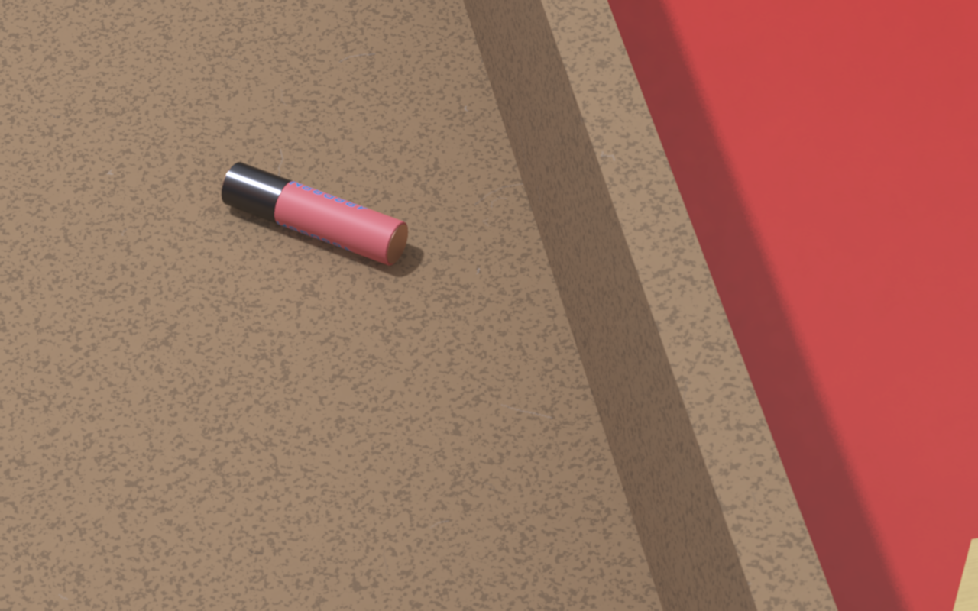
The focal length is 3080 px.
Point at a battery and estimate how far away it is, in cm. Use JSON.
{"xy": [315, 213], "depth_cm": 69.8}
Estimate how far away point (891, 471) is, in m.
0.657
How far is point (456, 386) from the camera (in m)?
0.673
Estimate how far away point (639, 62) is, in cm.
75.0
